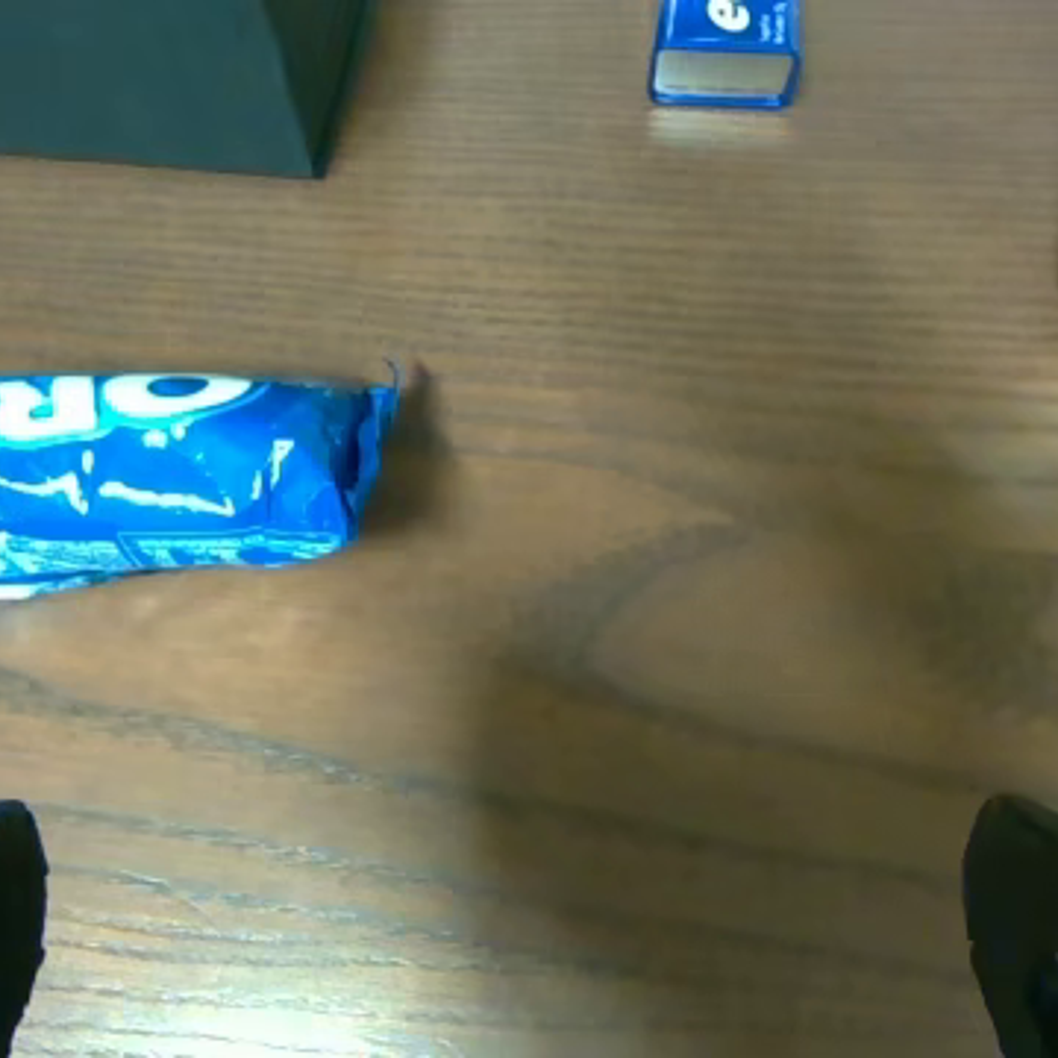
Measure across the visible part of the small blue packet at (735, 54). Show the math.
Real size ≈ 3.7 cm
Edge pixels: (653, 54), (797, 54)
Size in the image = 797 - 653 = 144 px
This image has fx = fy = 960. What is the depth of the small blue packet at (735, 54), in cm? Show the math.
Distance = focal length * real size / size in the image = 960 * 3.7 / 144 = 24.7 cm
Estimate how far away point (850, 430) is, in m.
0.226
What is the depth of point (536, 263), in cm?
24.9
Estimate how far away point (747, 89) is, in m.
0.259
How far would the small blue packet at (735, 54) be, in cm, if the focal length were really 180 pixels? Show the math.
Distance = focal length * real size / size in the image = 180 * 3.7 / 144 = 4.6 cm
